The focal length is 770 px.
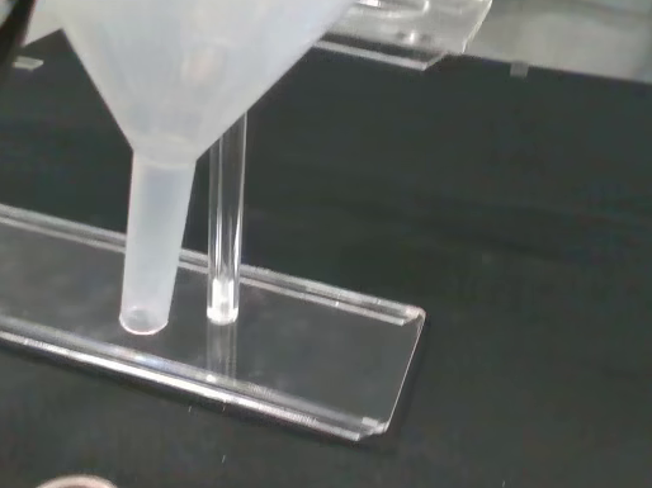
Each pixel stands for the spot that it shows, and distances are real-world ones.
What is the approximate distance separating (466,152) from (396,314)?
24.5cm

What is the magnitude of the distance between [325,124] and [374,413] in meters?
0.341

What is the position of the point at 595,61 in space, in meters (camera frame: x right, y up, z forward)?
(0.377, 0.256, 1.094)

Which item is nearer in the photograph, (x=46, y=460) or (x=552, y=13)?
(x=46, y=460)

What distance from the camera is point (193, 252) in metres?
0.453

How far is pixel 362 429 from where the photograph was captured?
0.349 meters

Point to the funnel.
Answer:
(198, 81)

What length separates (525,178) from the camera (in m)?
0.593

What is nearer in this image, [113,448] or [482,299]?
[113,448]

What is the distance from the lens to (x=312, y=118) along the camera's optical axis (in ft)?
2.146

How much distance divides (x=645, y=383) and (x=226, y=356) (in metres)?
0.214

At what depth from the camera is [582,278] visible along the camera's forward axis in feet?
1.575

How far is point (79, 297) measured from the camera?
41.0 centimetres

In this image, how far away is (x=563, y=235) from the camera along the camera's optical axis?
0.524m

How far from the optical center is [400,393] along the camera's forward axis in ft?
1.225

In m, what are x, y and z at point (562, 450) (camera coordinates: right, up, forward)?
(0.107, -0.094, 0.354)

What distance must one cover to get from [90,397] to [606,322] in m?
0.282

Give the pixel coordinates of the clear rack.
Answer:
(282,365)

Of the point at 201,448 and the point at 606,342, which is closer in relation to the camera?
the point at 201,448
